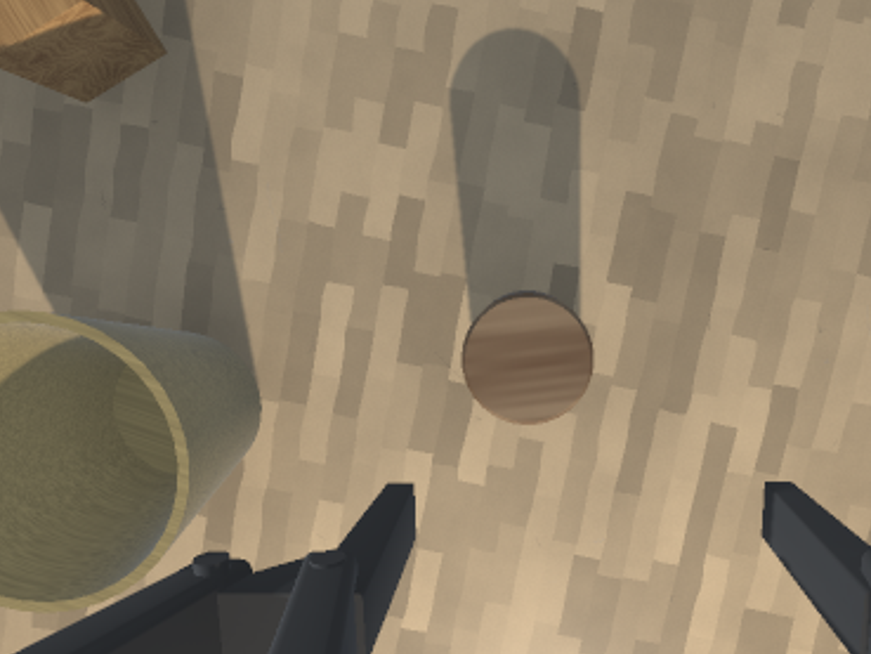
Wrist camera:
in-hand camera vertical offset from the gripper axis to the block seen at (48, 17) = Up by 4.3 inches
gripper advance to level with the cylinder seen at (527, 357) = 3.9 inches
the cup seen at (57, 452) approach depth from the fingertips = 4.4 inches
sideways move to the cup seen at (57, 452) = Left by 6.6 inches
fingertip advance needed to reach the block seen at (48, 17) = 4.1 inches
